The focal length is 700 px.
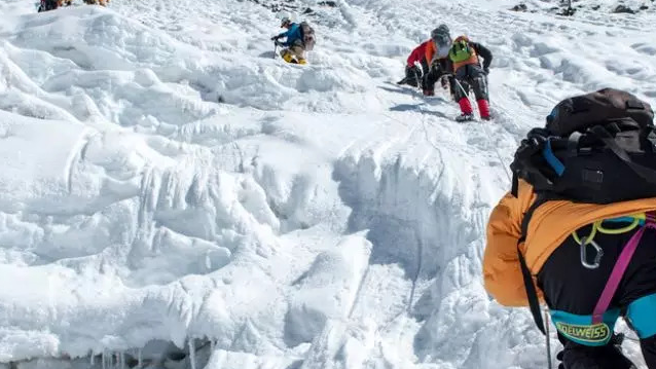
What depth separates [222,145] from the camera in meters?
5.94

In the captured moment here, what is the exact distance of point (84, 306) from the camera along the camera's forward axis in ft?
13.5

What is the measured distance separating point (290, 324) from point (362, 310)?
1.44 feet

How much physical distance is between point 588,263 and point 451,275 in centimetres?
203

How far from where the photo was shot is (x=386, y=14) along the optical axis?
66.5 feet

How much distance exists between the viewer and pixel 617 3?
2358cm

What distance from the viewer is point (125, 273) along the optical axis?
14.5ft

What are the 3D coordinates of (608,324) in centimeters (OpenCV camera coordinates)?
(92, 46, 222)

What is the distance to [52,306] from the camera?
13.4 feet

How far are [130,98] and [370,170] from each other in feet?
9.73

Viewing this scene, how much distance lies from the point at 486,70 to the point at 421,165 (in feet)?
11.8

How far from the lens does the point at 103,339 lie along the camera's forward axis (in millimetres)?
3972

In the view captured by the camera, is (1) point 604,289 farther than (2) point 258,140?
No

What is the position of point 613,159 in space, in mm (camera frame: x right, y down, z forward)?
(945, -82, 2254)

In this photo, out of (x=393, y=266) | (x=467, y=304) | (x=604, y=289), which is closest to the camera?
(x=604, y=289)

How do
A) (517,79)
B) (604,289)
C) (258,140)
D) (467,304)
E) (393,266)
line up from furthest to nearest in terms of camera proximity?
(517,79) > (258,140) > (393,266) > (467,304) > (604,289)

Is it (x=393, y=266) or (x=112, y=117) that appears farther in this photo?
(x=112, y=117)

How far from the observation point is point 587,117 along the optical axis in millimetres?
2417

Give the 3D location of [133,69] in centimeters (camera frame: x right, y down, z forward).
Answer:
(-212, -126, 785)

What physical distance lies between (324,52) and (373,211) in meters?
6.80

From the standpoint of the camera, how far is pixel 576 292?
2.24 m

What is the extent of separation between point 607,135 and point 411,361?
5.81 feet

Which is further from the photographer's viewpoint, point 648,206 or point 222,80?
point 222,80
